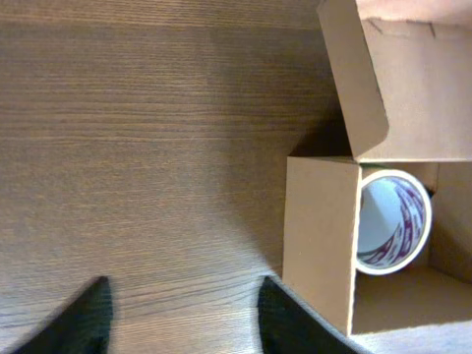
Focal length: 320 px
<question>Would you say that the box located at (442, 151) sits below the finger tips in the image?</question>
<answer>no</answer>
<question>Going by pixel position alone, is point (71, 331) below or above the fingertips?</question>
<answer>below</answer>
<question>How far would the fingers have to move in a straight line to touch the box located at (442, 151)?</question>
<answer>around 9.7 inches</answer>
